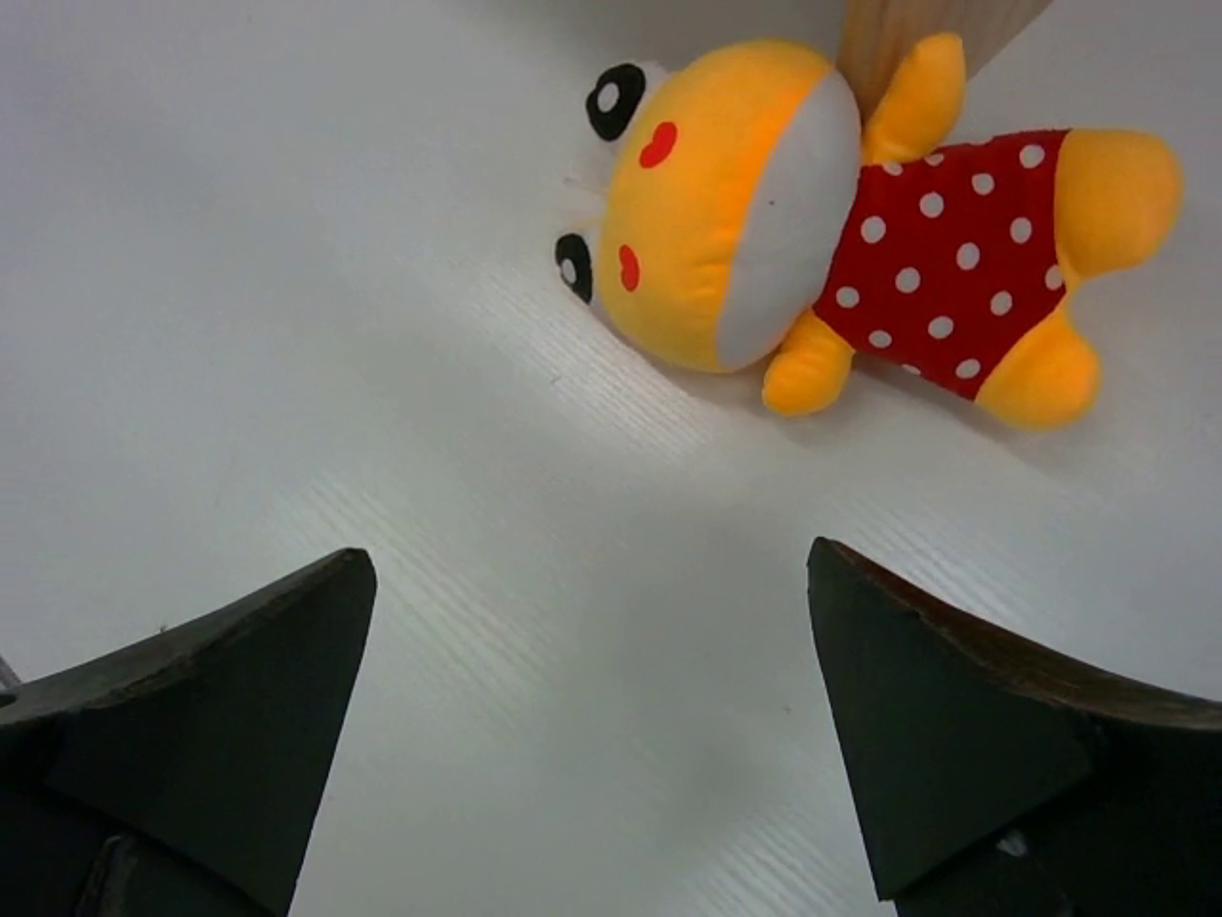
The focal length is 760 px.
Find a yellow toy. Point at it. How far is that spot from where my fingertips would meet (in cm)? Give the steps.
Where the fingertips would meet: at (588, 562), depth ~ 14.9 cm
Yellow toy: at (799, 237), depth ~ 23.7 cm
Ahead = object depth - fingertip depth = 23.7 - 14.9 = 8.8 cm
Right of the fingertips ~ 6.3 cm
Down from the fingertips ~ -9.0 cm
Straight-line distance = sqrt(ahead**2 + right**2 + down**2) = sqrt(8.8**2 + 6.3**2 + (-9.0)**2) = 14.1 cm
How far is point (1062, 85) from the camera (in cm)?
29.9
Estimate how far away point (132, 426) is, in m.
0.379
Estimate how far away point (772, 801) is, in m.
0.289
